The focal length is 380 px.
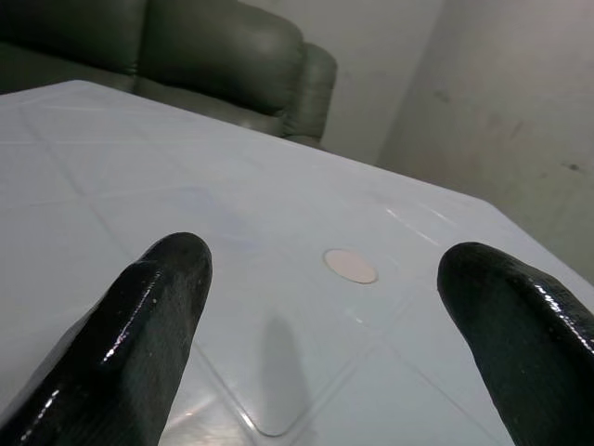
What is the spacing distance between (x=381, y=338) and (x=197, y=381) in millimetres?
115

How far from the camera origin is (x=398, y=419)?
0.578ft

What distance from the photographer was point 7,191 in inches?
9.29

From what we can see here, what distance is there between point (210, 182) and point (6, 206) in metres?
0.170

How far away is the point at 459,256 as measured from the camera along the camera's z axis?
9.4cm

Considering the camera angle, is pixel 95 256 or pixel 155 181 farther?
pixel 155 181

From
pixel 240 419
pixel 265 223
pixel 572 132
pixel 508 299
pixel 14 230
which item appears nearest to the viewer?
pixel 508 299

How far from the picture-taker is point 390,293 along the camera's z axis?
0.284m

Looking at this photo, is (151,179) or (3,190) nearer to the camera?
(3,190)

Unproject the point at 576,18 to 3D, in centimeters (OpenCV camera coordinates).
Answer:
(62.2, -46.0, 84.9)

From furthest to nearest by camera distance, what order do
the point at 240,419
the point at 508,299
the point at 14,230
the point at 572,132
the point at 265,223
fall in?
1. the point at 572,132
2. the point at 265,223
3. the point at 14,230
4. the point at 240,419
5. the point at 508,299

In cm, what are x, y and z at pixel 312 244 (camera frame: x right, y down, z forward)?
(1.0, 1.9, 31.4)

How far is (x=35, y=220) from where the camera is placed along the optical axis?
21.9cm

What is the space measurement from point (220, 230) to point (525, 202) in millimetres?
831

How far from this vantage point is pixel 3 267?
179mm

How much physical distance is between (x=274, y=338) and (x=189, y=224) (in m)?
0.121

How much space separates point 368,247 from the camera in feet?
1.141

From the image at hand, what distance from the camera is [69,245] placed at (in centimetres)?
21.0

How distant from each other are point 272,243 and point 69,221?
5.39 inches

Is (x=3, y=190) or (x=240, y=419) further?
(x=3, y=190)

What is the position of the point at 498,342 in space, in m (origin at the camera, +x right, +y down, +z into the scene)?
(0.041, 0.025, 0.077)

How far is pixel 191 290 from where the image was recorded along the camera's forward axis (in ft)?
0.281

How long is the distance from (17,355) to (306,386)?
0.118 m
